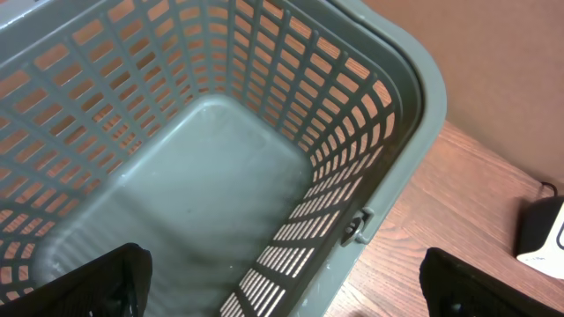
What depth would a depth sensor at the camera report for the grey basket at (414, 98) (centimetres)? Answer in a sentence. Answer: I'd say 23.0cm.
I'd like the distance from the camera to the spot at pixel (30, 96). In centimetres, please. Tell me briefly. Answer: Depth: 24.7cm.
Which has the larger depth value, the spot at pixel (275, 41) or the spot at pixel (318, 25)? Answer in a sentence. Answer: It's the spot at pixel (275, 41).
In this picture, how far from the camera is the spot at pixel (418, 64) (centimetres)? Answer in a sentence. Answer: I'd say 22.8cm.
What's the length of the vector from the grey basket at (414, 98) to the spot at pixel (321, 149) (centimetres)? Answer in a sentence. Answer: I get 19.4cm.
